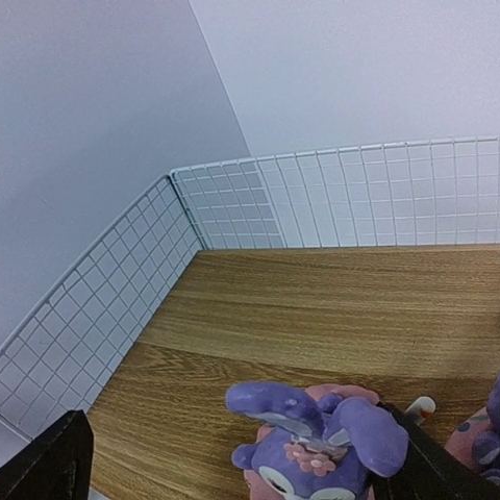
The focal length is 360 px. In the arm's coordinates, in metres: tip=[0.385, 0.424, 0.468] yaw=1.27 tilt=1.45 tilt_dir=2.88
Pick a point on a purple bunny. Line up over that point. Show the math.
Purple bunny: pixel (322, 450)
Spot straight below the gripper: (276, 486)
Gap right in the picture ≈ 0.025 m
Gap up in the picture ≈ -0.009 m (as if seen from straight overhead; perspective puts the point's pixel above the landing spot)
Picture right, in the arm's axes = (cos(yaw), sin(yaw)) = (cos(1.27), sin(1.27)) = (0.296, 0.955)
Picture up, in the arm's axes = (-sin(yaw), cos(yaw)) = (-0.955, 0.296)
Move = gap right × picture right + gap up × picture up = 0.025 × (0.296, 0.955) + (-0.009) × (-0.955, 0.296) = (0.016, 0.021) m
Target = tip + move = (0.385, 0.424) + (0.016, 0.021) = (0.401, 0.445) m
Distance to move = √(0.016² + 0.021²) = 0.026 m
Lined up before moving (within 0.02 m)? 0.026 ≥ 0.02, so no
